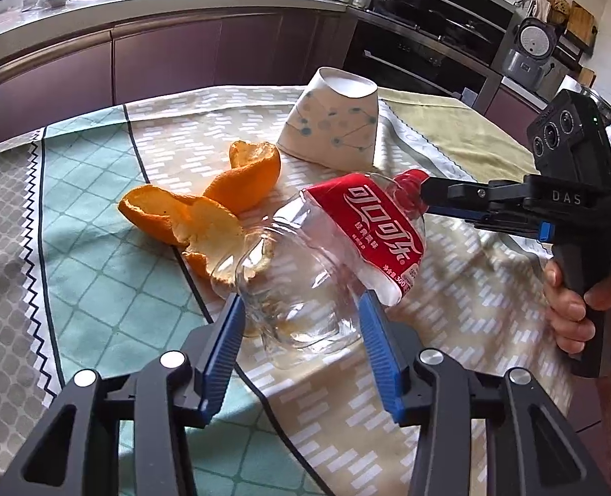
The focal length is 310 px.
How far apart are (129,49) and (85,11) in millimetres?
143

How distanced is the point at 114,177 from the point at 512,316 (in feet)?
1.032

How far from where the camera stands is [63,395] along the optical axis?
2.16 inches

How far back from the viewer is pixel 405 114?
414mm

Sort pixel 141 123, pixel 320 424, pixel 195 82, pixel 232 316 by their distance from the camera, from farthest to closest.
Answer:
pixel 195 82 → pixel 141 123 → pixel 320 424 → pixel 232 316

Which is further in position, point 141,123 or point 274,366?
point 141,123

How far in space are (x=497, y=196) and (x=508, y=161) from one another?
14.70 inches

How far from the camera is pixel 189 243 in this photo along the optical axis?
6.38 inches

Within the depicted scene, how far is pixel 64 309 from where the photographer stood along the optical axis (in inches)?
4.76

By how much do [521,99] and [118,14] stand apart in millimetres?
1698

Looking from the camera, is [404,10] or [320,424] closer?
[320,424]

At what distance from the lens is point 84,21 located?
0.979 feet

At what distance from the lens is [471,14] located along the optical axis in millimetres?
1263

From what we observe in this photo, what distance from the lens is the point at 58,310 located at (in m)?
0.119

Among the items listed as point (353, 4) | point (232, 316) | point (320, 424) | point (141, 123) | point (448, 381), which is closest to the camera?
point (448, 381)

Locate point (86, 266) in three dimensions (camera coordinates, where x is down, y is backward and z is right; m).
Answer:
(0.013, -0.141, -0.121)

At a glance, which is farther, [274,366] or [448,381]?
[274,366]

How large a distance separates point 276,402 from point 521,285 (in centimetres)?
22.7

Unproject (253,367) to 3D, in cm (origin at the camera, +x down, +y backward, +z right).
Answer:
(5.6, -13.6, -2.4)

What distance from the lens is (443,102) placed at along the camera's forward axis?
0.544 m

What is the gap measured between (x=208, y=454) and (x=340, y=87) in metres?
0.243

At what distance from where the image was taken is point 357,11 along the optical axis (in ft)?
4.109

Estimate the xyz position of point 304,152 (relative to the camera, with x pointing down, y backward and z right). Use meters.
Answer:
(-0.082, -0.257, 0.000)
